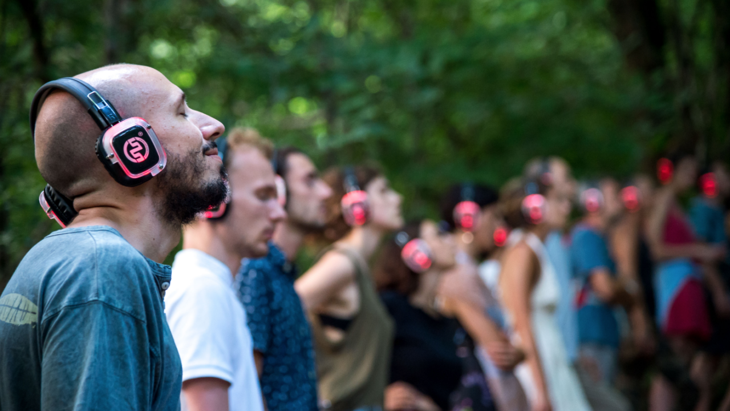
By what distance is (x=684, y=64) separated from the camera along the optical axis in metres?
8.26

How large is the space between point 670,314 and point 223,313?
6.06 meters

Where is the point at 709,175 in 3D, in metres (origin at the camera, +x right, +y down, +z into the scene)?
(3.84, -0.33, 7.68)

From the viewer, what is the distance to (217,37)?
5242 millimetres

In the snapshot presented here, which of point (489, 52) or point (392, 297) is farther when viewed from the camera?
point (489, 52)

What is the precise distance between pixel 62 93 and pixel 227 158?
1209 millimetres

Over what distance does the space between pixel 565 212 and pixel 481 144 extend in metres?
1.77

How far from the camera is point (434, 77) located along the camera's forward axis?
22.2 feet

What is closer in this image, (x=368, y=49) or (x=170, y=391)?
(x=170, y=391)

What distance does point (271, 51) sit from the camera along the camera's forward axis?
5.09 m

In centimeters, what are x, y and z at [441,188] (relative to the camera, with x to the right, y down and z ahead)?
(80, -18, 721)

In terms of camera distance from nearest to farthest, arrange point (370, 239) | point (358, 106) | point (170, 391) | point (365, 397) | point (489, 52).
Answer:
point (170, 391)
point (365, 397)
point (370, 239)
point (358, 106)
point (489, 52)

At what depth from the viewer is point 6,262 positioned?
9.48 ft

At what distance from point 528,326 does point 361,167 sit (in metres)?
1.62

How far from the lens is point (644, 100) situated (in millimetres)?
7719

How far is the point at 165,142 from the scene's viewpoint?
1464mm

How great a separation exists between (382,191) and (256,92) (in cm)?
134

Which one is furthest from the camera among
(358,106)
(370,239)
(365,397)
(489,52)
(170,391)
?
(489,52)

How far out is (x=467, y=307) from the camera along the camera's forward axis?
471 cm

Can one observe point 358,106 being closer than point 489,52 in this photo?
Yes

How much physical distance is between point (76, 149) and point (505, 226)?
507 cm

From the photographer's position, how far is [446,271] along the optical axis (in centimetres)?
486

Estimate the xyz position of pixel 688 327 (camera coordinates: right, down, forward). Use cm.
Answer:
(325, 122, 692)
